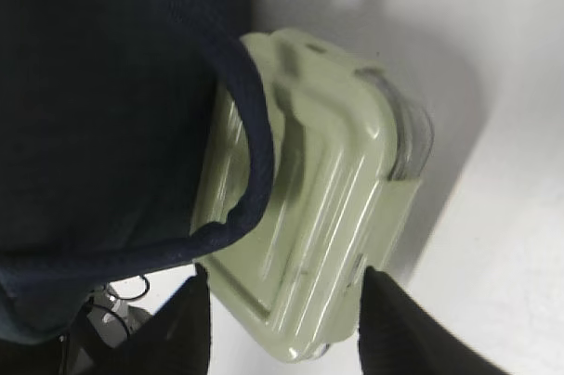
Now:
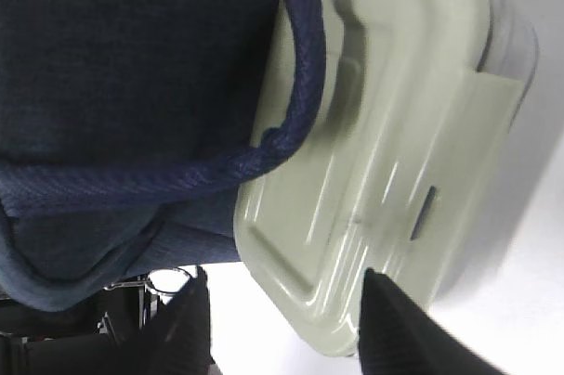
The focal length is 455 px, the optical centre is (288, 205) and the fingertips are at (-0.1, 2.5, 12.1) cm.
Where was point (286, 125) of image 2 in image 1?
[246, 208]
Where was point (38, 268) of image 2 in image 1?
[35, 327]
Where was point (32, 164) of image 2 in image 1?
[30, 258]
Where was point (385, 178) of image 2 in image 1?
[325, 245]
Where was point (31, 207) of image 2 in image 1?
[30, 289]
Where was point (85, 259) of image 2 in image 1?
[72, 310]
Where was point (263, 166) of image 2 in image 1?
[230, 241]
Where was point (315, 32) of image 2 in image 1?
[265, 138]
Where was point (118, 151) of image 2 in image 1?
[94, 223]
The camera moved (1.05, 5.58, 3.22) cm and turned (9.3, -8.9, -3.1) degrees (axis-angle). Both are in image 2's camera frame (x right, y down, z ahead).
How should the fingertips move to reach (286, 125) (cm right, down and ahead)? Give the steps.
Match in image 1: (246, 208)
Lens distortion: small
Without the rotation = (246, 208) rotated by (-9.3, 8.9, 3.1) degrees = (315, 282)
Disparity in y = 282 − 125 = 157 px
Pixels from centre = 282 − 205 = 77 px
Depth = (focal length × move down − pixels from centre × move ahead) ÷ disparity = (455 × 5.58 − 77 × 3.22) ÷ 157 = (2538.9 − 247.94) ÷ 157 = 2290.96 ÷ 157 = 14.6 cm
Right of the camera = (x − centre x) × depth ÷ focal length = (286 − 288) × 14.6 ÷ 455 = -0.1 cm
Down from the camera = (y − centre y) × depth ÷ focal length = (125 − 205) × 14.6 ÷ 455 = -2.6 cm
Offset = (right, down, depth) − fingertips = (-0.1, -2.6, 14.6) − (-0.1, 2.5, 12.1) = (0.0, -5.1, 2.5) cm
Between the fingers? no
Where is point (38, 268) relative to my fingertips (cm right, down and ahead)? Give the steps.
Match in image 1: (35, 327)
Lens distortion: small
Without the rotation = (35, 327) rotated by (-9.3, 8.9, 3.1) degrees = (102, 386)
Disparity in y = 386 − 268 = 118 px
Pixels from centre = 386 − 205 = 181 px
Depth = (focal length × move down − pixels from centre × move ahead) ÷ disparity = (455 × 5.58 − 181 × 3.22) ÷ 118 = (2538.9 − 582.82) ÷ 118 = 1956.08 ÷ 118 = 16.6 cm
Right of the camera = (x − centre x) × depth ÷ focal length = (38 − 288) × 16.6 ÷ 455 = -9.1 cm
Down from the camera = (y − centre y) × depth ÷ focal length = (268 − 205) × 16.6 ÷ 455 = 2.3 cm
Offset = (right, down, depth) − fingertips = (-9.1, 2.3, 16.6) − (-0.1, 2.5, 12.1) = (-9.0, -0.2, 4.5) cm
Between the fingers? no
